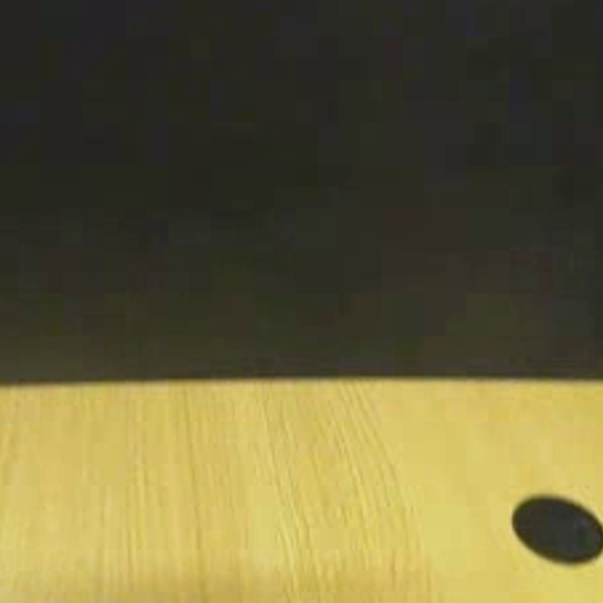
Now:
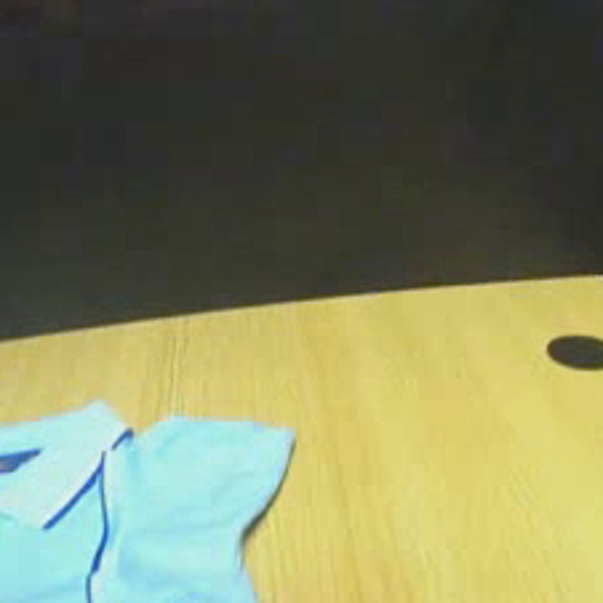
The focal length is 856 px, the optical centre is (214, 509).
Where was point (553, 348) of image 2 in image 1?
[521, 509]
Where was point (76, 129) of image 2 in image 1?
out of view
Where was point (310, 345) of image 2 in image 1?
[187, 466]
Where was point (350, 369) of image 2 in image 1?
[240, 524]
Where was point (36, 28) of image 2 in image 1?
out of view
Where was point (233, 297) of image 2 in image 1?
[87, 371]
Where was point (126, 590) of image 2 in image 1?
out of view
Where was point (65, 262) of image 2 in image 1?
out of view
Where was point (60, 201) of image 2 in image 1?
out of view
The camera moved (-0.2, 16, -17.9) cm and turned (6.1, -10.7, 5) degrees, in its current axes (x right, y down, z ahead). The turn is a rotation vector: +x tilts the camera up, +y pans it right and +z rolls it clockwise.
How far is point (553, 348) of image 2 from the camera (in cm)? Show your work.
Same point in image 1: (521, 509)
Lens distortion: too large to triangulate
Estimated depth ~ 57.6 cm
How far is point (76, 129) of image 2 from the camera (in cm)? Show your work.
Same point in image 1: out of view, so can't triangulate
Estimated depth ~ 55.6 cm
